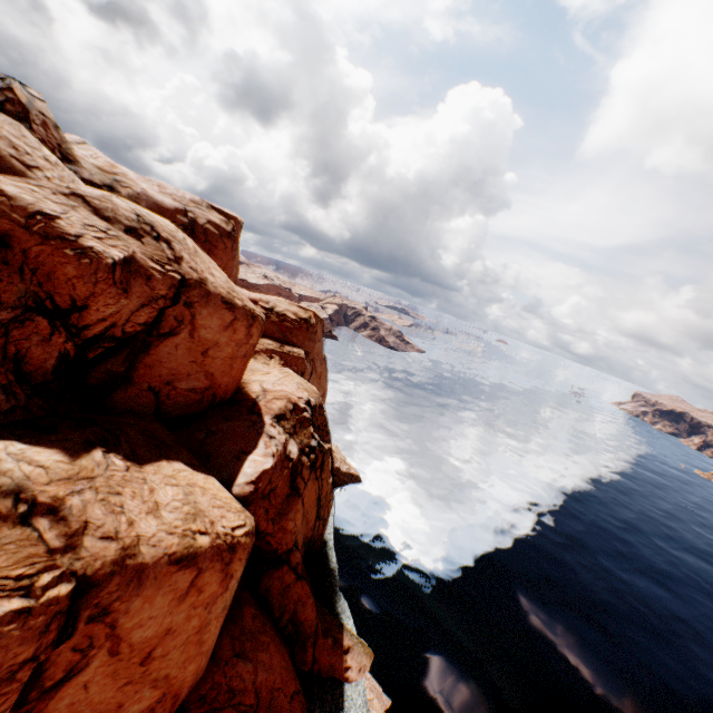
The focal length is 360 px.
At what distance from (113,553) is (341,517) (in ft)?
104

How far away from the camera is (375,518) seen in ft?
142

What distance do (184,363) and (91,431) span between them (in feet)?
28.1

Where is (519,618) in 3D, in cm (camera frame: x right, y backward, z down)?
(1635, -3572, 2629)

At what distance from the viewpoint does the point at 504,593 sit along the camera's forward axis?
126 ft

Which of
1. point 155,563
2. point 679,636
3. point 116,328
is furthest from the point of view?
point 679,636

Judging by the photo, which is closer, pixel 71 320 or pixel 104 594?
pixel 104 594

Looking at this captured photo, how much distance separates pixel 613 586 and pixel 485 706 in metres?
29.8

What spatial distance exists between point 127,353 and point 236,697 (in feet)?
63.1

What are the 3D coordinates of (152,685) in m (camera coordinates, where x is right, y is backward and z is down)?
(-8.43, -14.70, 13.58)

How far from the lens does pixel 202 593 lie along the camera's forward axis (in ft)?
52.1

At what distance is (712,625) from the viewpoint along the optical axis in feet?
146

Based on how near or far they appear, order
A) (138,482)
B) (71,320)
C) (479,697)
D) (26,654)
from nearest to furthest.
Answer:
(26,654), (138,482), (71,320), (479,697)

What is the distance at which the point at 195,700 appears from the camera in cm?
1719

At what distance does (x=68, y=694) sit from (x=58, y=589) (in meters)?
4.49

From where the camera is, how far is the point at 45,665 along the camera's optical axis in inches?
454

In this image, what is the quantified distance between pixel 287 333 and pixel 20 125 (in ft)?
99.3

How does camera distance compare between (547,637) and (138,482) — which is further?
(547,637)

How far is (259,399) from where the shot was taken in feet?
94.1

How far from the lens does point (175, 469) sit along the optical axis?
1773 cm

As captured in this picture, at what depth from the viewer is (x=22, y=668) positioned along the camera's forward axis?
33.6ft

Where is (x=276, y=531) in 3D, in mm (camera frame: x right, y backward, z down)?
(-5254, -23516, 11574)

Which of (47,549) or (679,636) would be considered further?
(679,636)
